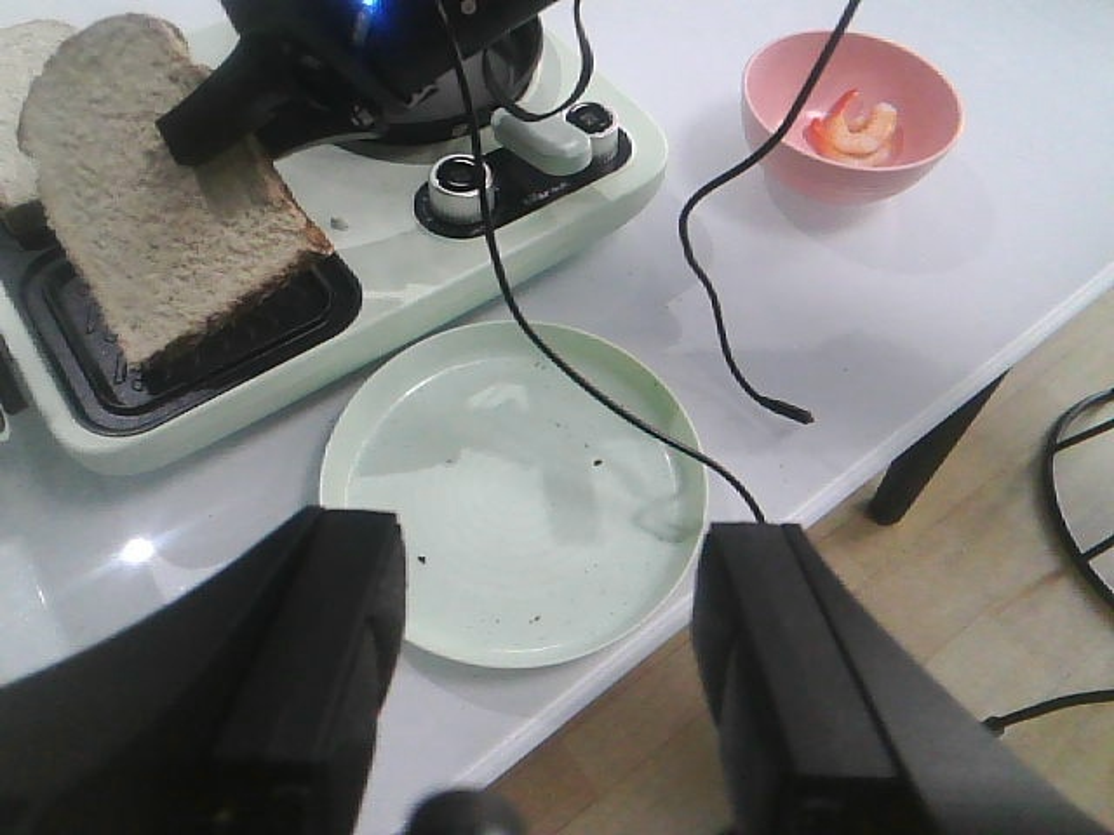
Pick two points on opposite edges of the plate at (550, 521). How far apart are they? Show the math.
True size ≈ 17.9 cm
Opposite edges: (351, 398), (643, 621)
Size in the image = √((643 − 351)² + (621 − 398)²) = 367 px
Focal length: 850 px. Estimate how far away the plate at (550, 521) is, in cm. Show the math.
Depth = focal length × true size ÷ size in the image = 850 × 17.9 ÷ 367 = 41.5 cm
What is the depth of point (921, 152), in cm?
54.6
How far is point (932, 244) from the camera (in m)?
0.540
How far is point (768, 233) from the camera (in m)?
0.539
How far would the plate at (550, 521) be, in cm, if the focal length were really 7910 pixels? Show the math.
Depth = focal length × true size ÷ size in the image = 7910 × 17.9 ÷ 367 = 385.8 cm
